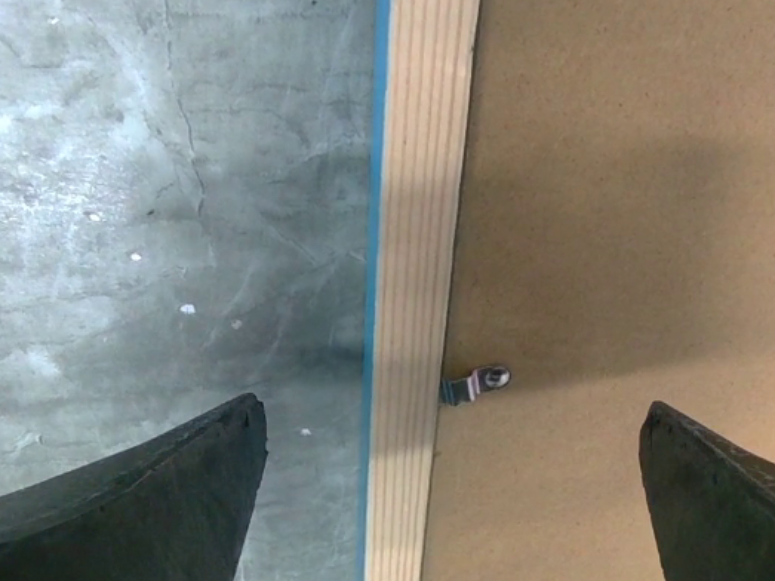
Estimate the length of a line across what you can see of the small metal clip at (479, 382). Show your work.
Physical size ≈ 1.9 cm
Edges: (441, 397), (509, 372)
Size in the image = √((509 − 441)² + (397 − 372)²) = 72 px
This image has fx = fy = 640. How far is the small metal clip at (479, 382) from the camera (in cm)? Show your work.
Distance = focal length × physical size / size in the image = 640 × 1.9 / 72 = 16.9 cm
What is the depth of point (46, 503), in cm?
8.4
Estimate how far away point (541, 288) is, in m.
0.156
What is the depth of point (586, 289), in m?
0.159
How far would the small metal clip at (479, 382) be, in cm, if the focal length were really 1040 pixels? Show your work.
Distance = focal length × physical size / size in the image = 1040 × 1.9 / 72 = 27.4 cm
